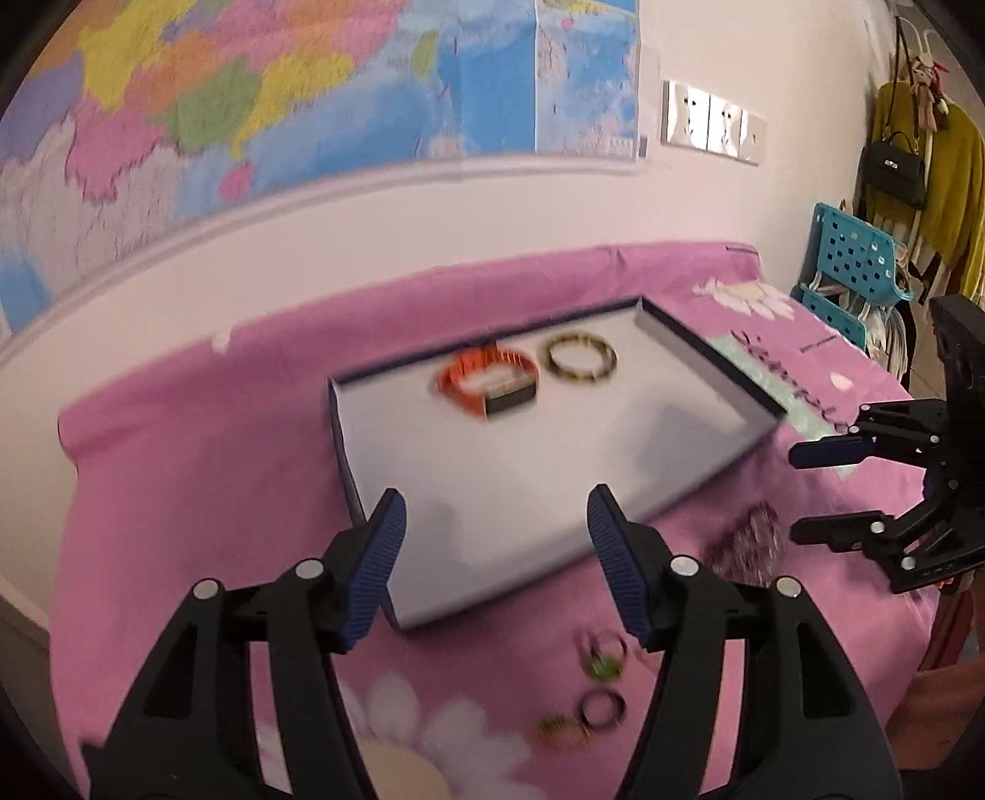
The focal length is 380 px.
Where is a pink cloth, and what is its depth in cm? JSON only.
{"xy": [203, 456], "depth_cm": 23.9}
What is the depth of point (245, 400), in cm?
29.2
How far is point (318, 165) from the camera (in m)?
0.249
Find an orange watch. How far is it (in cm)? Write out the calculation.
Pixel: (518, 390)
Edge pixels: (444, 394), (535, 363)
Size in pixels = √((535 - 444)² + (394 - 363)²) = 96 px
Real size ≈ 7.3 cm
Distance from the camera = focal length · real size / size in pixels = 380 · 7.3 / 96 = 28.9 cm
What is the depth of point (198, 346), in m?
0.279
